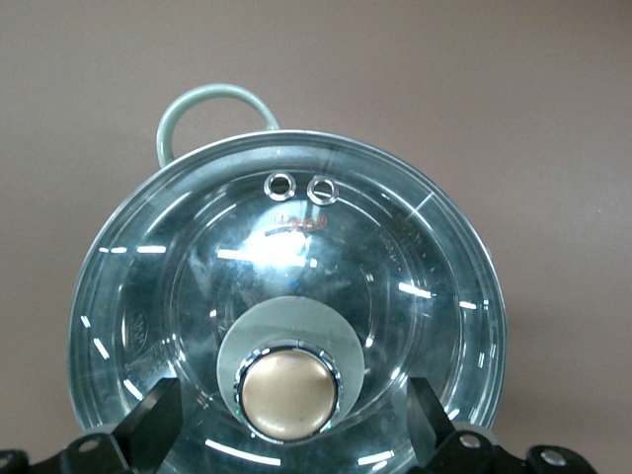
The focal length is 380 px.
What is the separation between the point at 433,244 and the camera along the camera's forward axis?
0.213m

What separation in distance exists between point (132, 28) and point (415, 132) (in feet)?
0.857

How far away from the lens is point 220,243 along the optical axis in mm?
216

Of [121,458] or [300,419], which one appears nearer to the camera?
[121,458]

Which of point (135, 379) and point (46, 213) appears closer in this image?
point (135, 379)

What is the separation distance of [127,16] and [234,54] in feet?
0.312

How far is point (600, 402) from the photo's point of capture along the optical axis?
1.208 feet

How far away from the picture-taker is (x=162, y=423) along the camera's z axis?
13.3cm

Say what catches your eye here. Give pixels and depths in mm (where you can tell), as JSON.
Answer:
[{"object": "glass lid", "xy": [287, 316]}, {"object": "tan knob", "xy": [287, 396], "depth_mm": 151}]

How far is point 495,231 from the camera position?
1.157ft

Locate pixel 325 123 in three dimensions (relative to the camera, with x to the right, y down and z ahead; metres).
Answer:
(0.006, -0.104, 0.339)

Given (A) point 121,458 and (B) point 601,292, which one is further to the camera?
(B) point 601,292

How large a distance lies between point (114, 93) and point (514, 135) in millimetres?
358

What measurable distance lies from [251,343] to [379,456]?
0.112m

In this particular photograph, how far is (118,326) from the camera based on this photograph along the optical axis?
0.675 ft

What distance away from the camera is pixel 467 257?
20.9 centimetres

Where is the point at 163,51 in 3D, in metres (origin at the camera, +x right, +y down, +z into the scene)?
(-0.134, -0.164, 0.328)

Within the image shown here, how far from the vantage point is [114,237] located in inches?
7.64
